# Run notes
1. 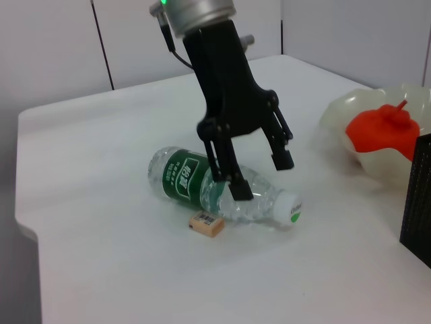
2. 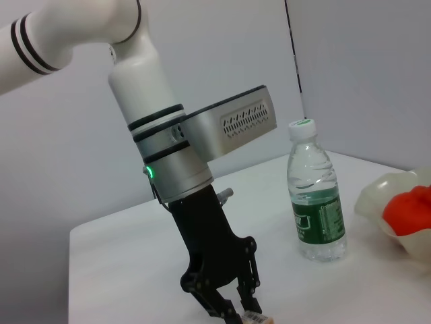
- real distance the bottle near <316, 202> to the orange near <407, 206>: 10.8 cm
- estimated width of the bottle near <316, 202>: 5.9 cm
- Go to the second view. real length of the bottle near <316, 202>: 18.0 cm
